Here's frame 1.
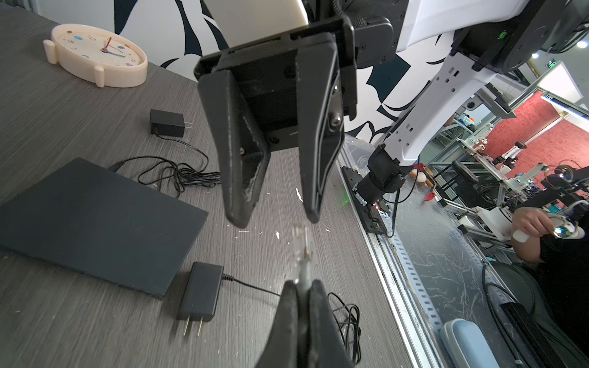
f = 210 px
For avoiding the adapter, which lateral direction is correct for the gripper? right
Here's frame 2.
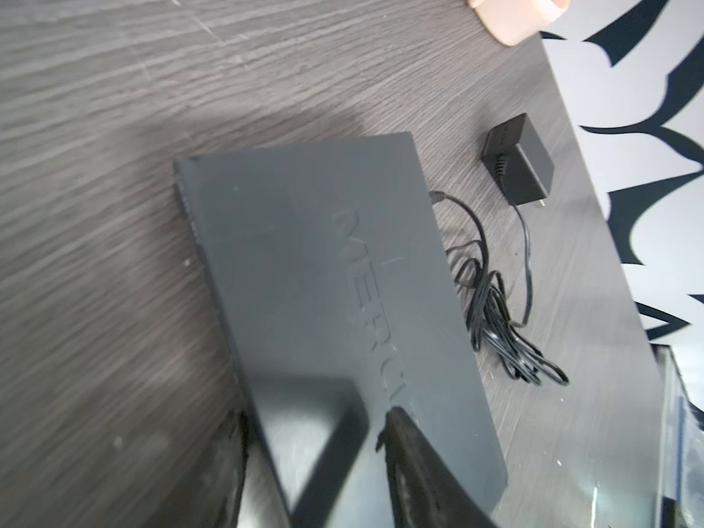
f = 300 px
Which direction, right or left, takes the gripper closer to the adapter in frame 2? right
